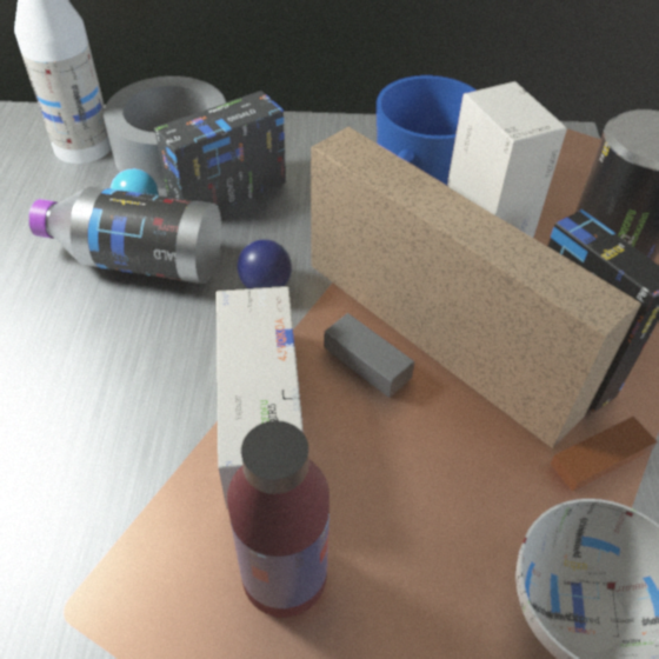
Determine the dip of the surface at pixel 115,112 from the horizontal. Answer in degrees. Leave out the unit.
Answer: 1
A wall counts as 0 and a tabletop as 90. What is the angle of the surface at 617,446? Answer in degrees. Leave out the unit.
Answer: 90
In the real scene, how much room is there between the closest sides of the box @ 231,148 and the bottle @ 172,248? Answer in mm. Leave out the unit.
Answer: 21
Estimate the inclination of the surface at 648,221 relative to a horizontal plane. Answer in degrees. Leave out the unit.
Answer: 90
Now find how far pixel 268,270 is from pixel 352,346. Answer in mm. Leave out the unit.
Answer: 88
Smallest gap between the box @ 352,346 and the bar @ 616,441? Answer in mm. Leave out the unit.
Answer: 110
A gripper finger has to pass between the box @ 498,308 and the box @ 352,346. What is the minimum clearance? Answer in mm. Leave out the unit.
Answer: 24
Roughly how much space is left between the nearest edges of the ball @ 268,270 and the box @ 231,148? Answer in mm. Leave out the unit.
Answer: 80
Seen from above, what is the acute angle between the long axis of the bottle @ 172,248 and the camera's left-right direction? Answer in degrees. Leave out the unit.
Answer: 11
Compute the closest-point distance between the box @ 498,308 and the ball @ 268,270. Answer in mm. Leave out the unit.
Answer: 21
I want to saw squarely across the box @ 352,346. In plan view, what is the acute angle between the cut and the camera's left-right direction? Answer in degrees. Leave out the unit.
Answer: 47
